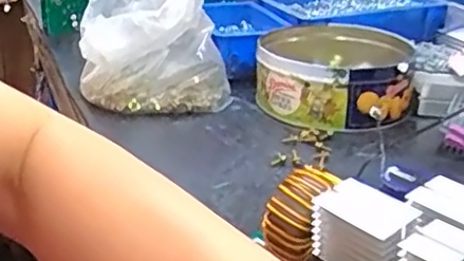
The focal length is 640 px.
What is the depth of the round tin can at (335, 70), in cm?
63.6
